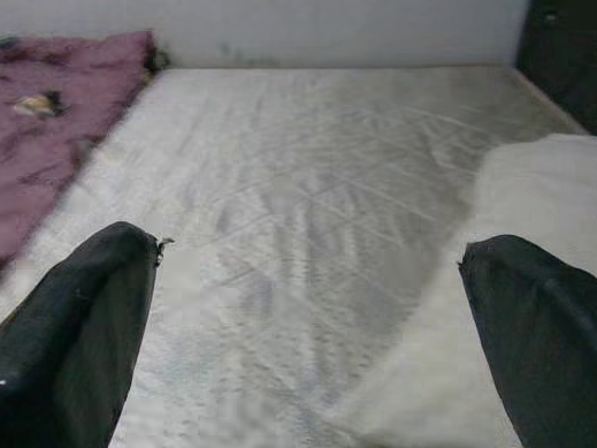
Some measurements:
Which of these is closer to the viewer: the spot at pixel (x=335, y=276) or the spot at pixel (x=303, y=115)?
the spot at pixel (x=335, y=276)
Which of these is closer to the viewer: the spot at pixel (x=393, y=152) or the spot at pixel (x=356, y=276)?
the spot at pixel (x=356, y=276)
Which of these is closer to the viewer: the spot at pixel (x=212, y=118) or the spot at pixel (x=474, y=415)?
the spot at pixel (x=474, y=415)
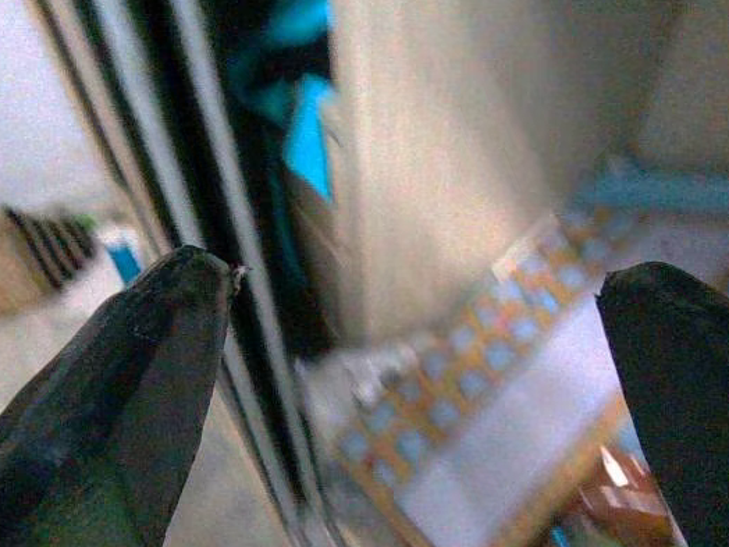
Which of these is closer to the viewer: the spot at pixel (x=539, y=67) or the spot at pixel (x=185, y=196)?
the spot at pixel (x=185, y=196)
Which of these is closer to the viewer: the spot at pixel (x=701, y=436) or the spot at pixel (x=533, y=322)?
the spot at pixel (x=701, y=436)
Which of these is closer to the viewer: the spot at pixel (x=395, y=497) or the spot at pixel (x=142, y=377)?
the spot at pixel (x=142, y=377)
